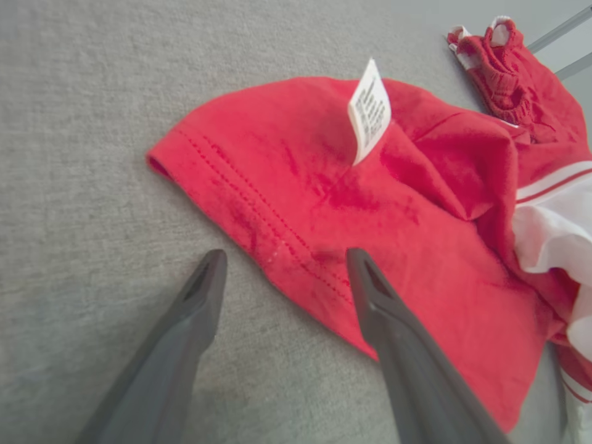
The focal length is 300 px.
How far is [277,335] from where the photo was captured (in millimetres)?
111

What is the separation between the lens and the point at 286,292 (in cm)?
11.0

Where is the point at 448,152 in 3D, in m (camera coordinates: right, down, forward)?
(0.077, -0.035, 0.154)

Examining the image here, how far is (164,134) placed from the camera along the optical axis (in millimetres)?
110

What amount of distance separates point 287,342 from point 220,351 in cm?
2.6

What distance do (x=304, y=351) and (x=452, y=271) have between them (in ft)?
0.268

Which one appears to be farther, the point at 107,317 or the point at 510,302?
the point at 510,302

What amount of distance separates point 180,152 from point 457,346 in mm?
145

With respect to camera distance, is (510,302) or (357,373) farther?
(510,302)

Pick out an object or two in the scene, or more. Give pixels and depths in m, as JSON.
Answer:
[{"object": "red shirt", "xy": [392, 210], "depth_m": 0.132}, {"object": "grey table", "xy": [23, 155], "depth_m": 0.084}]

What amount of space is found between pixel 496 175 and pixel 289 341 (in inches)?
4.98

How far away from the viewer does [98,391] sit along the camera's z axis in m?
0.077

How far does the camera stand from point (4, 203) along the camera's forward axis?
78 mm

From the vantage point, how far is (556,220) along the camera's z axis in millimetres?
149

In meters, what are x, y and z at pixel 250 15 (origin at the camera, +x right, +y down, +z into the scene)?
(-0.024, -0.110, 0.163)

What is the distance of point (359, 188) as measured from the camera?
127 mm

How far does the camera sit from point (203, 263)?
0.094 metres

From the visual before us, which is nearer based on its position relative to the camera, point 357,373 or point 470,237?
point 357,373
